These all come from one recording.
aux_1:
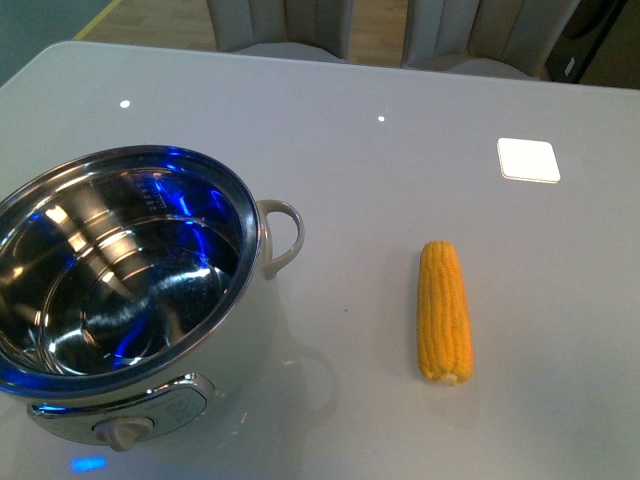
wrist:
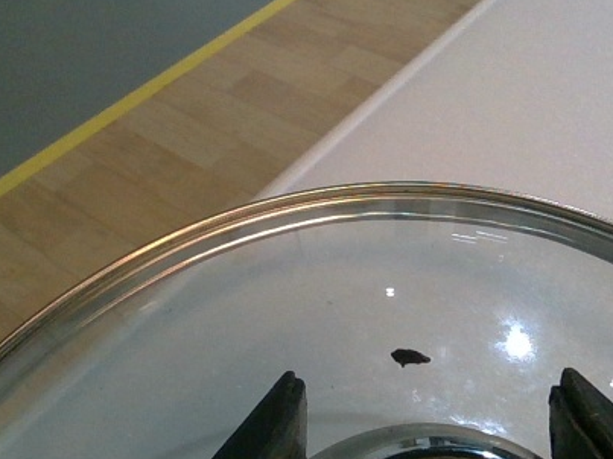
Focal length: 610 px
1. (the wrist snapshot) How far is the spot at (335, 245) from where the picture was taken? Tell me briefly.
I'd say 7.5 inches.
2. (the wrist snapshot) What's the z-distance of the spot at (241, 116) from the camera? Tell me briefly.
Around 64.3 inches.
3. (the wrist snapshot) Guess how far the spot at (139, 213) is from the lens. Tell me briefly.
Around 55.0 inches.
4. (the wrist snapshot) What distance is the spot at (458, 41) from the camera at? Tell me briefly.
Looks like 14.1 inches.
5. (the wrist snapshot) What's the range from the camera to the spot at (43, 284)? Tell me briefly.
Its depth is about 50.0 inches.
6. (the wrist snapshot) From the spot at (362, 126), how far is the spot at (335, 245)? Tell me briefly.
Estimated: 5.3 inches.
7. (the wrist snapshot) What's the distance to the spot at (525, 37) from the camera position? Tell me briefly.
That's 14.1 inches.
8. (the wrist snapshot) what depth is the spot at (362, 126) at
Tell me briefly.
Somewhere near 12.2 inches.
